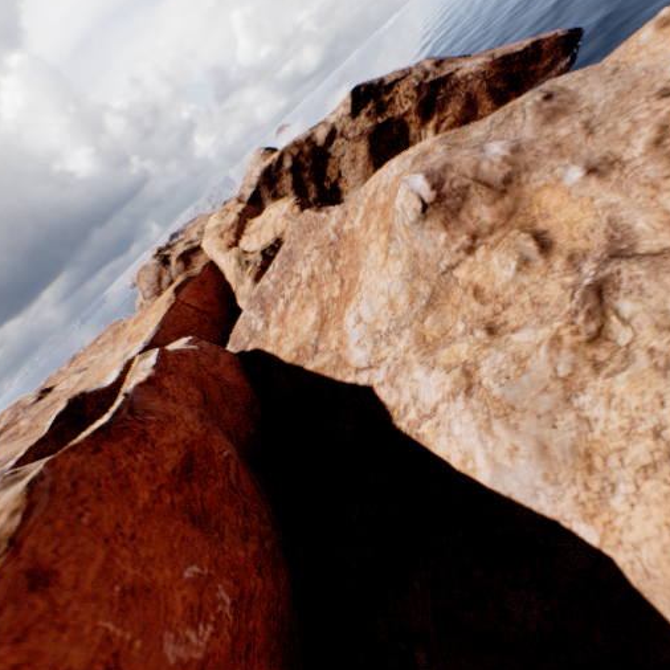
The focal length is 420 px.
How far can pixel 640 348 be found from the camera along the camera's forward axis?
885 cm

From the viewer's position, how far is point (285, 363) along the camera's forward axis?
21.3 meters

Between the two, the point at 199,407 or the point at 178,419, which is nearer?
the point at 178,419

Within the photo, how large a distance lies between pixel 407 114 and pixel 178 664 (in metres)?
46.2

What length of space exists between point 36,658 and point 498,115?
780 inches

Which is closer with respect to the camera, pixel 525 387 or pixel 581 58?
pixel 525 387

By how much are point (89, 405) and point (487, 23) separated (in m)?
86.5

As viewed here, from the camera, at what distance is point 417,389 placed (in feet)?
45.4

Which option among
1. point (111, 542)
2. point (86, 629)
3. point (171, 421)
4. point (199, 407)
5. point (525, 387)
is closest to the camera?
point (86, 629)

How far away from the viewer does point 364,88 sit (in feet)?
144

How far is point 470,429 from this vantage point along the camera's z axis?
11059 millimetres

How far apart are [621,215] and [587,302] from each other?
3008mm

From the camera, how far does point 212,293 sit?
3621 centimetres

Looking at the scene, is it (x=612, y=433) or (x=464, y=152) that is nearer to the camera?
(x=612, y=433)

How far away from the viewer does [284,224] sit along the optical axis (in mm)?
35348

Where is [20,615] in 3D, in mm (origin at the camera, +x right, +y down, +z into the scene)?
(-4193, 3763, 5748)

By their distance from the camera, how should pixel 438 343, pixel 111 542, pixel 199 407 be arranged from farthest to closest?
pixel 199 407 → pixel 438 343 → pixel 111 542

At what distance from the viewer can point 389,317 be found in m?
17.0

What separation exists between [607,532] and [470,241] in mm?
9779

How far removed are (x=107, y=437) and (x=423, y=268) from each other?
37.2 feet

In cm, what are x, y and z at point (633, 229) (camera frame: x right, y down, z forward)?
(788, -277, 1082)

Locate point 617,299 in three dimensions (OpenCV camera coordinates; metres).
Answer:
(6.73, -0.83, 9.67)

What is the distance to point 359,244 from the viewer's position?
19.9 metres
